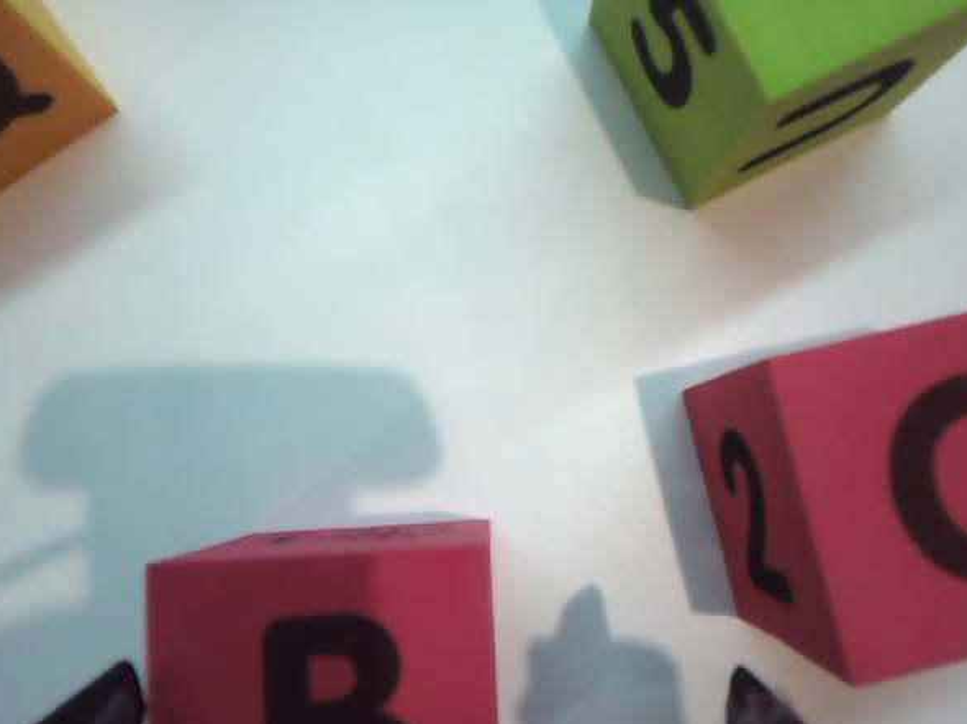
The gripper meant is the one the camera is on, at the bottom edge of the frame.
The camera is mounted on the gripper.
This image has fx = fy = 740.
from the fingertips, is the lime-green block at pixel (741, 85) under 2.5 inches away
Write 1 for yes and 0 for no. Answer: 0
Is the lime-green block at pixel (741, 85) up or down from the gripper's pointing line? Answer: up
